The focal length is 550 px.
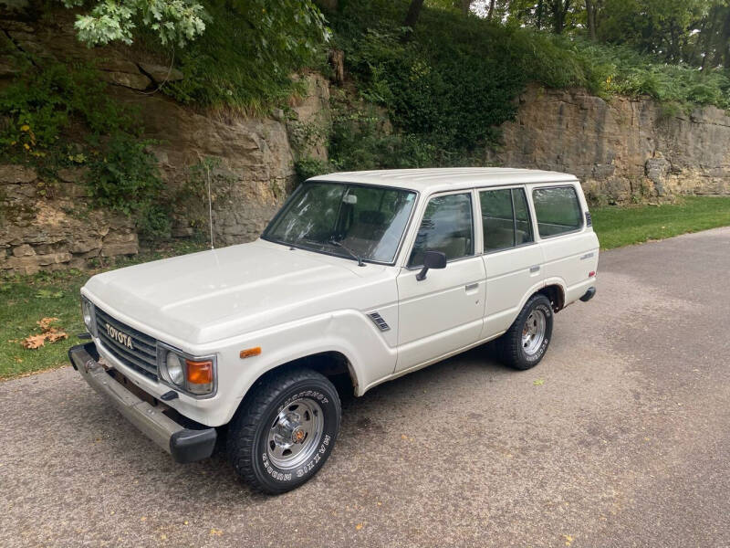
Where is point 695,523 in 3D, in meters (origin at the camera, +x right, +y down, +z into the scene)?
(1.89, 1.43, 3.14)

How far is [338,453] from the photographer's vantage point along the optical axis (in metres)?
3.81

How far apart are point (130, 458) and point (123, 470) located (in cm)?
15

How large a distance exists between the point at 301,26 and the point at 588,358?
5800 mm

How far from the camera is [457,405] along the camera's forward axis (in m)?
4.58

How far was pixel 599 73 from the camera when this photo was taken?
16.7 m

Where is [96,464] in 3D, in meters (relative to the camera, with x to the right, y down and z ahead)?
(-1.77, 1.25, 3.62)

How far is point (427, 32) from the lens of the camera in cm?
1573

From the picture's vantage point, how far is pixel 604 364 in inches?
217

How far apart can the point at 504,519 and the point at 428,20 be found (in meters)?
16.3

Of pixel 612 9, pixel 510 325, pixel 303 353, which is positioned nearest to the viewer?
pixel 303 353

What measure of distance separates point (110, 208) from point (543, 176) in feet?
20.8

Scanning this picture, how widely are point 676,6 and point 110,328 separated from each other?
22.7 metres

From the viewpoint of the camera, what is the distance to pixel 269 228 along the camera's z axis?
4828 mm

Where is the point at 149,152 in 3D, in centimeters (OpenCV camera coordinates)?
(-341, -191, 869)

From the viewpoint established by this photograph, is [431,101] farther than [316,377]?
Yes

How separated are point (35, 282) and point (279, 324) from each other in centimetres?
594

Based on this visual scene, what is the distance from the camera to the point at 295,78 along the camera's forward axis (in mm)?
10953

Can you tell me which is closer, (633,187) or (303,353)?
(303,353)

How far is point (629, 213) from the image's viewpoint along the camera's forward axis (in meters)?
16.4

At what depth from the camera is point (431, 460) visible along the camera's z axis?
3.74 m

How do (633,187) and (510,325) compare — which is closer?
(510,325)

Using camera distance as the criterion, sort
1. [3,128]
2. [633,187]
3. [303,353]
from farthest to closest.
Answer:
[633,187]
[3,128]
[303,353]
